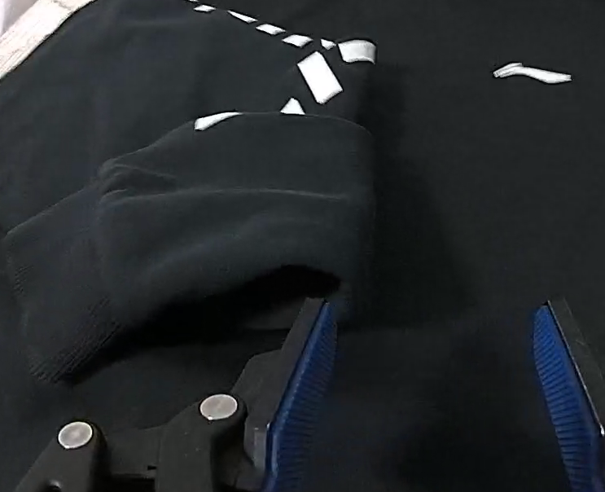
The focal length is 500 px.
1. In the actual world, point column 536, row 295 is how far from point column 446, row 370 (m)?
0.049 meters
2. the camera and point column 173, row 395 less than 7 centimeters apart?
no
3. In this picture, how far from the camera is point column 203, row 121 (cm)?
21.3 centimeters
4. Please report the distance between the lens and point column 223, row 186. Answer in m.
0.198 meters
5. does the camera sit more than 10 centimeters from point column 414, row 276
yes
